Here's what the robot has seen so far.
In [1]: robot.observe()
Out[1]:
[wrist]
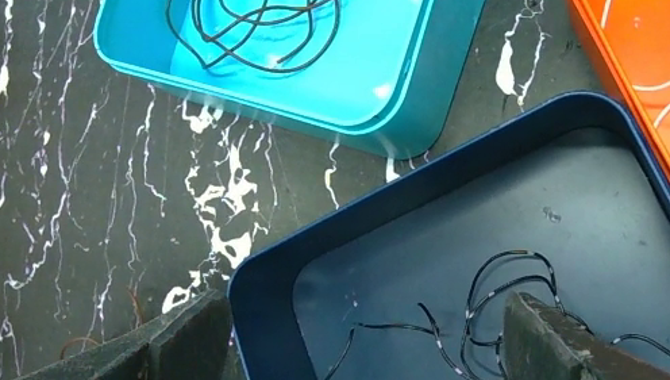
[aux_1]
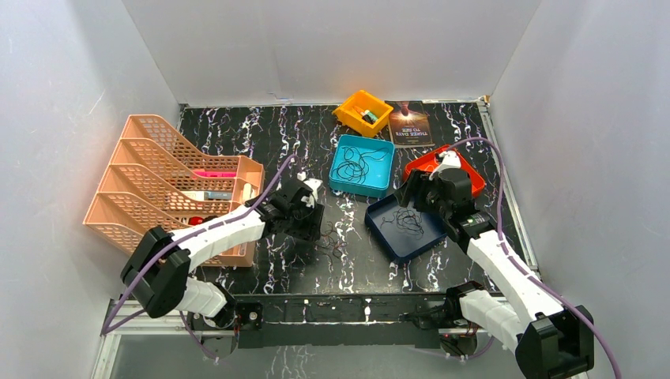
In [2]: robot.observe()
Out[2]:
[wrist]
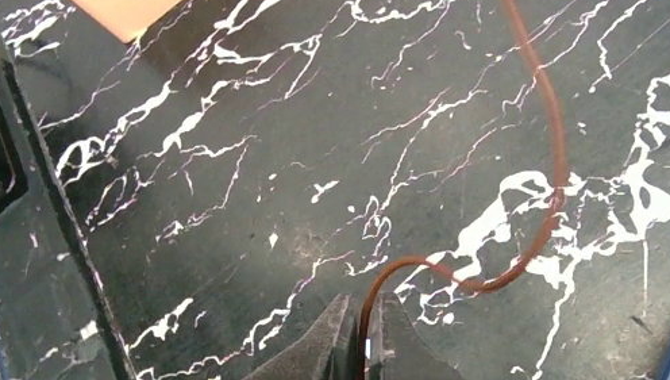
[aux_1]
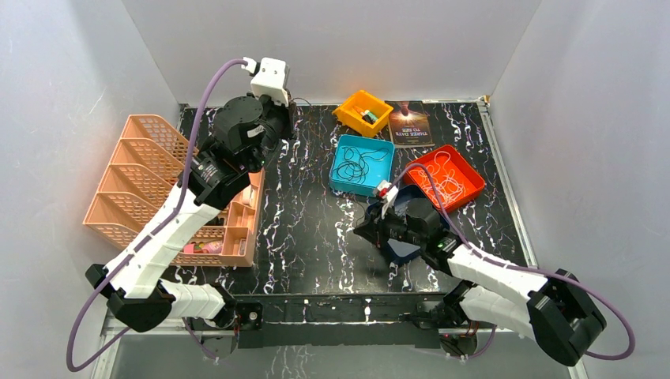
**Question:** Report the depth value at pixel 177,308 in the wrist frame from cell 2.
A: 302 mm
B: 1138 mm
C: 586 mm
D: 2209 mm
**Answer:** A

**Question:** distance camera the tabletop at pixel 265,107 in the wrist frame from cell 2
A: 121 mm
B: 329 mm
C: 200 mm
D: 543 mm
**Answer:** B

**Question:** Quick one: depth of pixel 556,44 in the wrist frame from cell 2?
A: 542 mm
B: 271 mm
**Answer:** B

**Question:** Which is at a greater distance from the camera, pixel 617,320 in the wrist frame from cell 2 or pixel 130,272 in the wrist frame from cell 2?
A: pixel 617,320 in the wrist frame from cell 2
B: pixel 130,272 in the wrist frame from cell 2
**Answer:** B

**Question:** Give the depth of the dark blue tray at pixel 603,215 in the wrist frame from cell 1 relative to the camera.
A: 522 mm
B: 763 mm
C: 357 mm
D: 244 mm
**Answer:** D

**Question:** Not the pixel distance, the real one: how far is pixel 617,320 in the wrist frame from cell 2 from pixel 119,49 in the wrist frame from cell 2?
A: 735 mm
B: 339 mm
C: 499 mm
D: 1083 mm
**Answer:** B

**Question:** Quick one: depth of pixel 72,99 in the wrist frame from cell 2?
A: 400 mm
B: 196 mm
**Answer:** A

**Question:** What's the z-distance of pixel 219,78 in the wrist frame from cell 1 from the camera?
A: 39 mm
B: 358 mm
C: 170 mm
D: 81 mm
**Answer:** B

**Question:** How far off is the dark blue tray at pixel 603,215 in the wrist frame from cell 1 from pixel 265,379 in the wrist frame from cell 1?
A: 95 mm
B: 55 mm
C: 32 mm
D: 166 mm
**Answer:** D

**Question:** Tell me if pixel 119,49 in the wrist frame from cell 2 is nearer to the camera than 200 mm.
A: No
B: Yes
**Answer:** A

